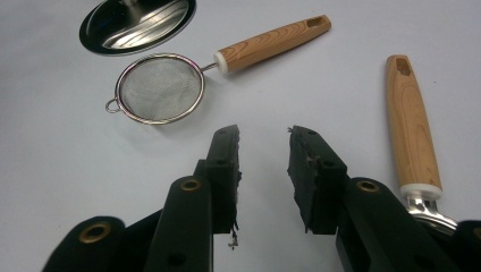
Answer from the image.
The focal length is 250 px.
Quick check: width of the handle at (268, 44)? approx. 2.0 centimetres
Distance of the handle at (268, 44) from the lens? approx. 21.6 centimetres
Distance, the small strainer at (159, 87) to the handle at (268, 44)? approx. 10.7 centimetres
